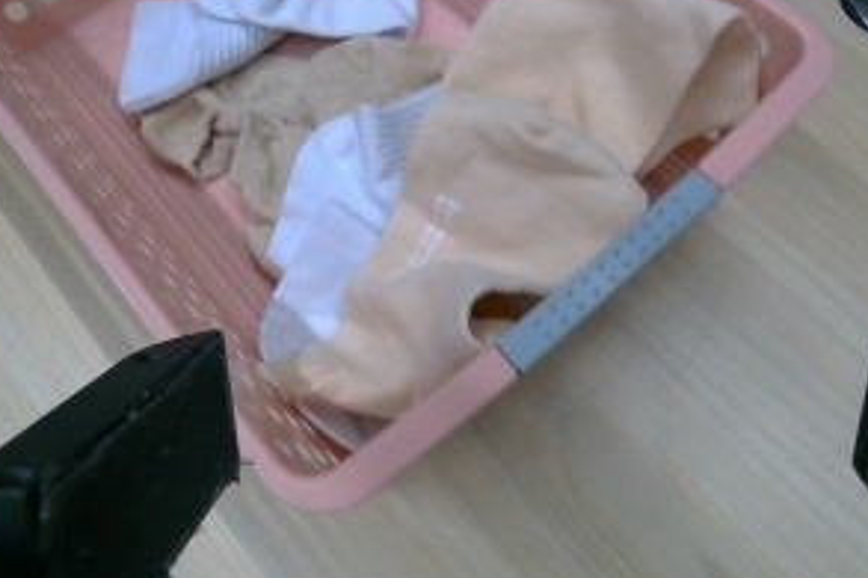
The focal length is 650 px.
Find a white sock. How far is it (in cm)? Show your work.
Location: (342, 197)
Edge pixels: (285, 200), (380, 233)
Size in pixels = sqrt((380 - 285)^2 + (233 - 200)^2) = 101 px
Actual size ≈ 3.9 cm
Depth = focal length * actual size / size in pixels = 650 * 3.9 / 101 = 25.1 cm
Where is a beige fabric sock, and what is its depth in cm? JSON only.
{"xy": [605, 66], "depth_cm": 23.7}
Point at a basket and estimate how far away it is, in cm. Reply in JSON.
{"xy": [25, 16], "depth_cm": 29.0}
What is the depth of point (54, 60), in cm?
30.2
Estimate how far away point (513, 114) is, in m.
0.218
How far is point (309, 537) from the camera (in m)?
0.232
